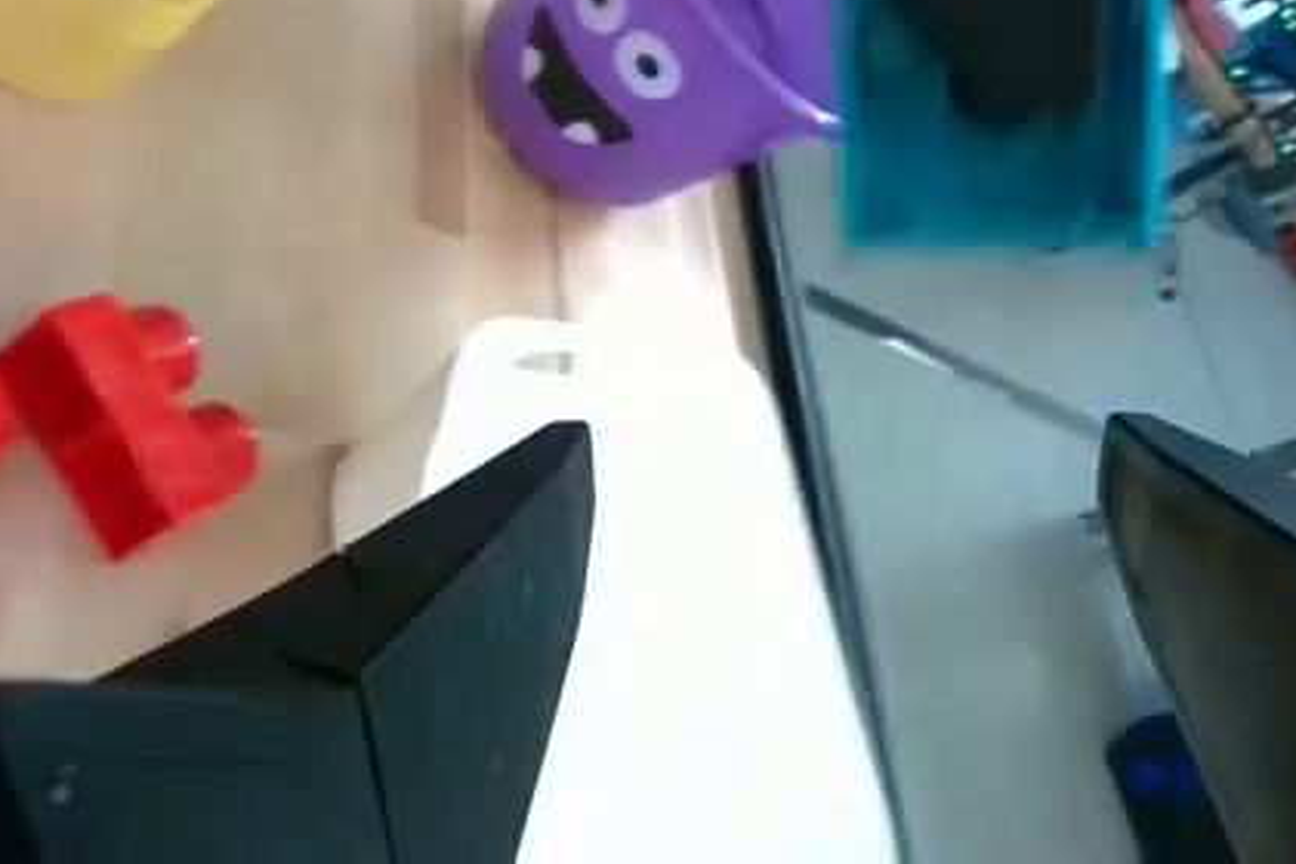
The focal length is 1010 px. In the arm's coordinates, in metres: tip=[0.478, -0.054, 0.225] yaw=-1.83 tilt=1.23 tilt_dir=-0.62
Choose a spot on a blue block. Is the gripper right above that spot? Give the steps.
Blue block: at (992, 186)
Spot straight below the gripper: (109, 846)
Offset right in the picture: about -0.009 m (measured in the arm's xy plane; from this camera angle, the point appears right of the landing spot)
Offset up in the picture: about 0.018 m
Picture right, in the arm's axes = (cos(yaw), sin(yaw)) = (cos(-1.83), sin(-1.83)) = (-0.256, -0.967)
Picture up, in the arm's axes = (-sin(yaw), cos(yaw)) = (0.967, -0.256)
Move = offset right * picture right + offset up * picture up = -0.009 * (-0.256, -0.967) + 0.018 * (0.967, -0.256) = (0.020, 0.004) m
New position = tip + move = (0.478, -0.054) + (0.020, 0.004) = (0.498, -0.050) m
Distance to move = sqrt(0.020^2 + 0.004^2) = 0.02040 m
Lined up (within 0.02 m)? 0.02040 >= 0.02, so no
